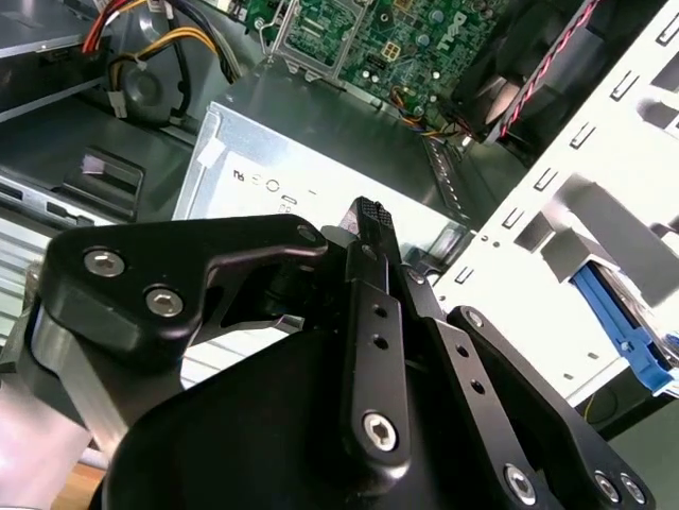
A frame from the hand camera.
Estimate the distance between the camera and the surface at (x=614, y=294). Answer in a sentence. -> Relative to the camera, the surface at (x=614, y=294) sits at a depth of 326 mm.
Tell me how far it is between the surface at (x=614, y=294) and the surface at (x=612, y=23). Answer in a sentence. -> The surface at (x=612, y=23) lies at a distance from the surface at (x=614, y=294) of about 232 mm.
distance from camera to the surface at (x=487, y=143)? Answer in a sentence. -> Relative to the camera, the surface at (x=487, y=143) sits at a depth of 190 mm.
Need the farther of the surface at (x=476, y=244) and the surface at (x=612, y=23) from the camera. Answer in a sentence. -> In this photo, of the surface at (x=476, y=244) and the surface at (x=612, y=23), the more distant one is the surface at (x=476, y=244).
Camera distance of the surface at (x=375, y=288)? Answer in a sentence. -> From the lens, the surface at (x=375, y=288) is about 102 mm away.
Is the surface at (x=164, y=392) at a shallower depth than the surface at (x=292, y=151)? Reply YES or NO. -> YES
